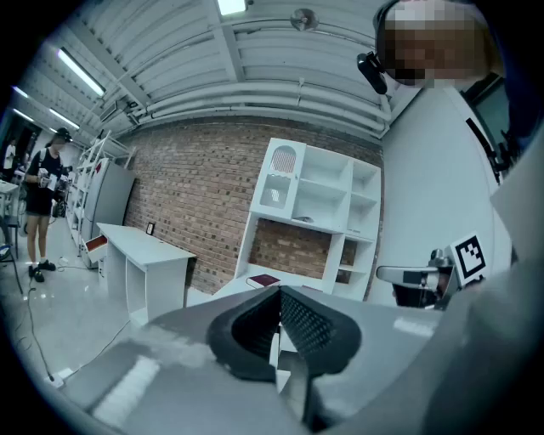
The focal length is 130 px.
The 3D distance between point (194, 220) and point (316, 200) comes to 1.2 metres.
Comparing point (194, 220) with point (223, 115), the object at greater depth is point (223, 115).
Point (312, 111) lies at roughly 1.3 metres from the camera.
Seen from the camera, point (224, 225) lies at a depth of 1.2 metres.
Of point (316, 200) and point (223, 120), the one sitting further away is point (223, 120).
Seen from the camera, point (312, 245) lies at a depth of 1.1 metres.
The 3D distance between point (223, 115) and point (224, 225) comes to 1.6 metres.
The distance separating point (312, 245) and point (312, 111) is roughly 1.6 metres.
